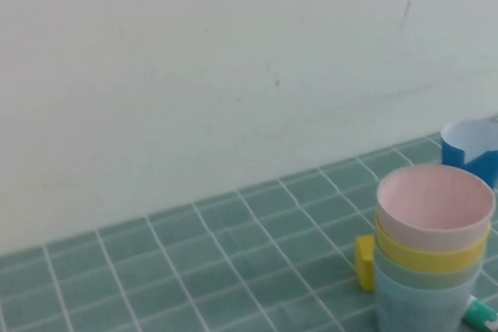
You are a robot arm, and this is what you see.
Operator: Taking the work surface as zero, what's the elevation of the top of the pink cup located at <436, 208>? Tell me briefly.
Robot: Its top is 13.5 centimeters up.
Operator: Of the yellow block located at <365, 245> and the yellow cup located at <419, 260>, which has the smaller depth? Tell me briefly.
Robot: the yellow cup
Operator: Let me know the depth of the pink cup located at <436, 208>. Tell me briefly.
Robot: Maybe 45.5 centimeters.
